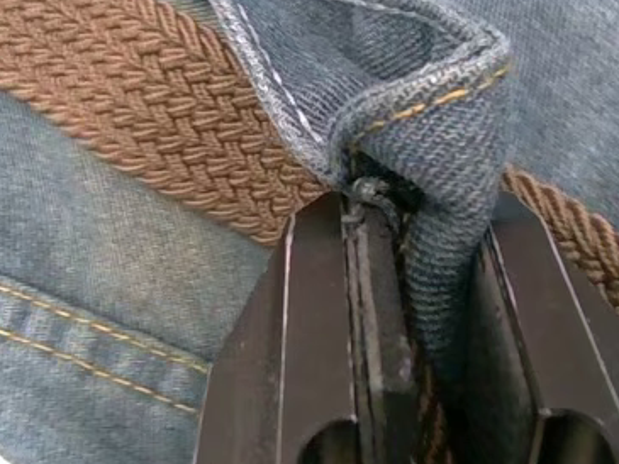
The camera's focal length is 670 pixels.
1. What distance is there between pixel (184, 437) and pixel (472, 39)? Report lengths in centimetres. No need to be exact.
Approx. 7 centimeters
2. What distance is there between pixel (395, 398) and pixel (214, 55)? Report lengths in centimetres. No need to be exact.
Approx. 6 centimeters
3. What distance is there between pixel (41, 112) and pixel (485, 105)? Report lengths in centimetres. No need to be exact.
Approx. 7 centimeters
